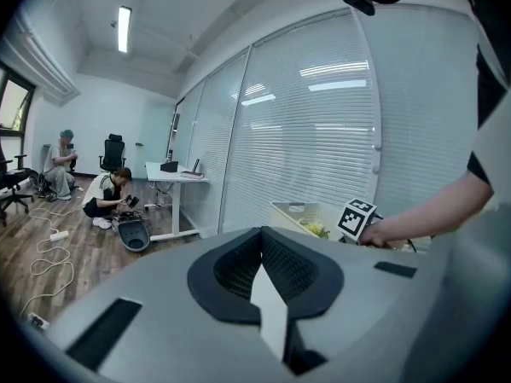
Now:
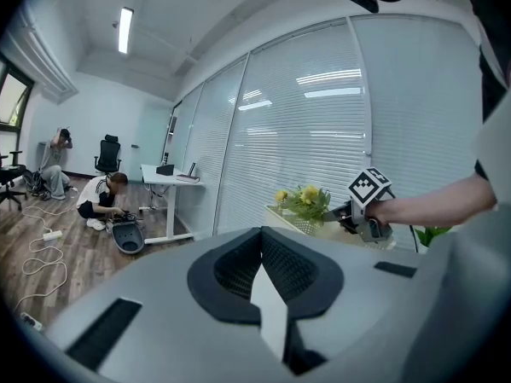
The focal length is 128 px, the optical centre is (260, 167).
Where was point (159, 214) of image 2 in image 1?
[164, 211]
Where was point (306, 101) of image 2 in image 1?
[311, 94]
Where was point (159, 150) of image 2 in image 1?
[164, 147]
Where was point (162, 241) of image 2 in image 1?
[168, 238]
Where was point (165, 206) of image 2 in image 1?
[170, 203]
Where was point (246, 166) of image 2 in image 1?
[250, 162]
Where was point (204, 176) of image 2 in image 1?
[208, 173]
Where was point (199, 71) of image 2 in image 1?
[200, 67]
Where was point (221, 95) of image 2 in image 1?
[223, 90]
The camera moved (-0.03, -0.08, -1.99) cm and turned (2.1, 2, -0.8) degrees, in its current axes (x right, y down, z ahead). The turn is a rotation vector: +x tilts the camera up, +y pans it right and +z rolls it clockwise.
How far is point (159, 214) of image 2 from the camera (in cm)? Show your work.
Same point in image 1: (164, 211)
Lens distortion: too large to triangulate
Depth by eye ≈ 169.4 cm
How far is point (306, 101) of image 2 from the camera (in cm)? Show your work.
Same point in image 1: (311, 94)
Lens distortion: too large to triangulate
Depth by eye ≈ 76.2 cm
